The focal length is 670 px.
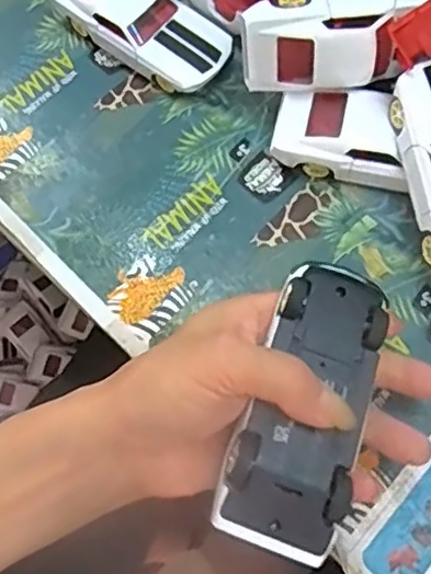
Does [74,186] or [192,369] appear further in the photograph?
[74,186]

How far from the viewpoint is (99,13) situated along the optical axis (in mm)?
416

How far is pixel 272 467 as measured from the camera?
30.1 centimetres

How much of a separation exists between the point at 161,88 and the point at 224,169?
0.242 feet

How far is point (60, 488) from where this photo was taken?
0.320 m

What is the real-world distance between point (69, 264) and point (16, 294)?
0.716m

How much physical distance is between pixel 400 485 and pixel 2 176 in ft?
0.956

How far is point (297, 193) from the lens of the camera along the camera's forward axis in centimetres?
40.7

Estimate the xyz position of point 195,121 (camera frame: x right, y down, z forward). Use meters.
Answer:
(-0.013, -0.109, 0.427)

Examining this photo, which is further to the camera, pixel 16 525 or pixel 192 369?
pixel 16 525

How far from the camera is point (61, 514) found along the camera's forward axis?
0.326 meters

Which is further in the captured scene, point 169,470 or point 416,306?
point 416,306

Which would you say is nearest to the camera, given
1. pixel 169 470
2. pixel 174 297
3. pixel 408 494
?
pixel 169 470

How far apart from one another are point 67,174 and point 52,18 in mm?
129

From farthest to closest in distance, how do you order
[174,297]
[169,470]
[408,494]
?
[174,297], [408,494], [169,470]

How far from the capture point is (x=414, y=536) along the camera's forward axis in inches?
13.63

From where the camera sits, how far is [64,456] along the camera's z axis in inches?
12.40

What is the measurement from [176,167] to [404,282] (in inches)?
6.03

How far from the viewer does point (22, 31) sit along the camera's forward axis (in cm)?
45.5

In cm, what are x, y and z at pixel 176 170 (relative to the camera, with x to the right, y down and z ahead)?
(-2.5, -7.4, 41.4)

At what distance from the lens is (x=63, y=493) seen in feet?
1.053

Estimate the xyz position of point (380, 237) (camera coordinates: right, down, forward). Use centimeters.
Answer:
(9.7, -3.0, 39.6)
